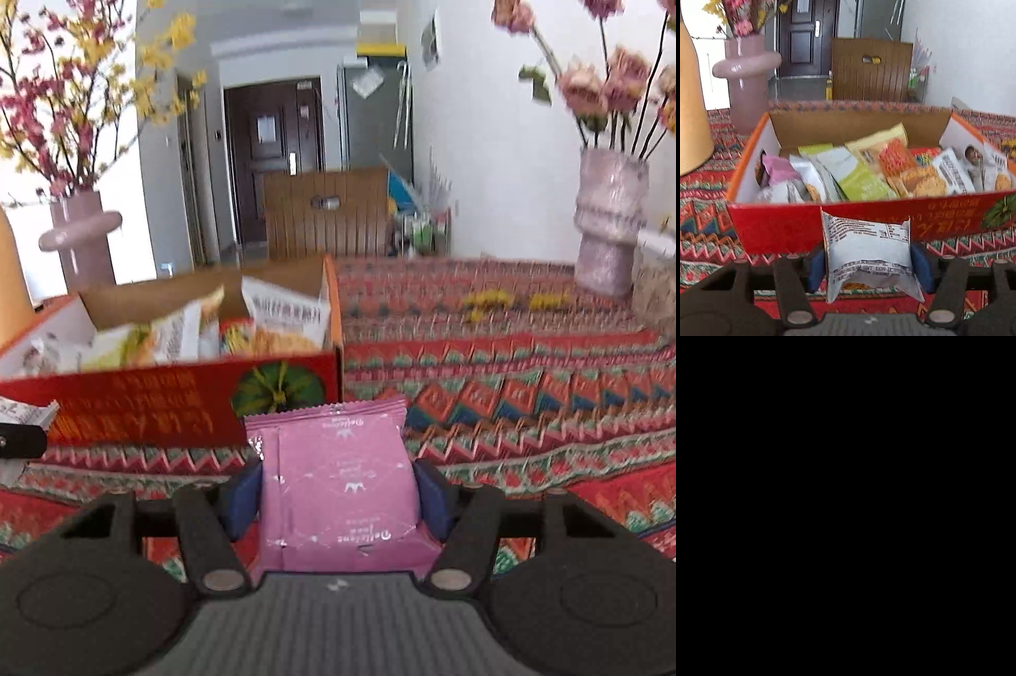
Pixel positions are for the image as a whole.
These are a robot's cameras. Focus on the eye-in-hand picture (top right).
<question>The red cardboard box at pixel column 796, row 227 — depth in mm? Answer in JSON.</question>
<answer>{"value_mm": 204}</answer>
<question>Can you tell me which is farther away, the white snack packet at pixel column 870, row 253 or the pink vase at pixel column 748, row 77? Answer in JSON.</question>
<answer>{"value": "pink vase"}</answer>
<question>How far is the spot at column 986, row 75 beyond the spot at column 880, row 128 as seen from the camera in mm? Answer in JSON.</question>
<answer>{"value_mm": 691}</answer>
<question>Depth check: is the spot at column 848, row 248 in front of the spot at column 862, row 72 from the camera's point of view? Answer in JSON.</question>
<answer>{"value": true}</answer>
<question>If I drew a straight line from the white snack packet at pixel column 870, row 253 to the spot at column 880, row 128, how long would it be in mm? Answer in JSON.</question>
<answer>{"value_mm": 302}</answer>
